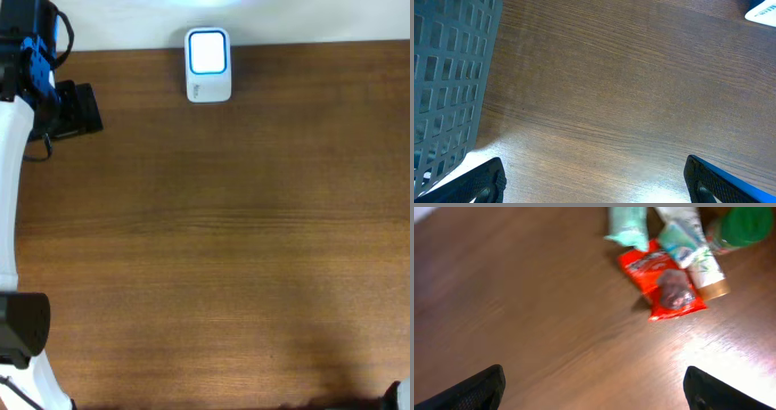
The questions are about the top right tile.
- Relative to where the hand is now, is the grey basket at (448, 85) left or right?
= left
- In the direction the fingers point, how far is the grey basket at (448, 85) ahead of the jaws? (in metres)
= 0.147
